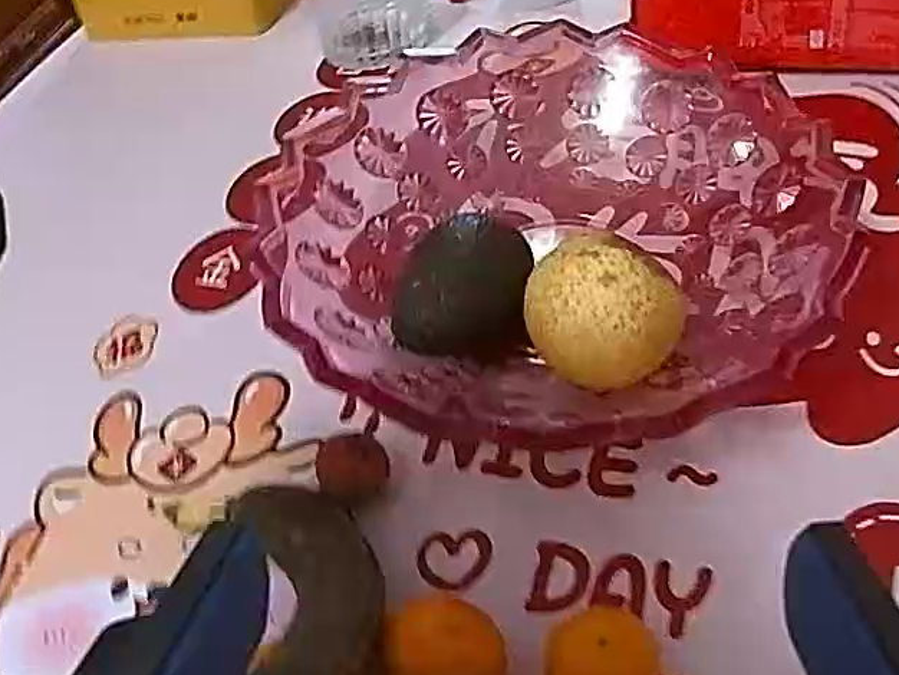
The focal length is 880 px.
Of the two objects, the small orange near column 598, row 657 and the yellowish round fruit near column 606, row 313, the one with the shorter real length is the small orange.
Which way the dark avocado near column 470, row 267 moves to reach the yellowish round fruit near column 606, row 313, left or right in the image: right.
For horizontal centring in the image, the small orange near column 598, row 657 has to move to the left.
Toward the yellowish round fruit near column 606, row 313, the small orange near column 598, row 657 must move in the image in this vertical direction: up.
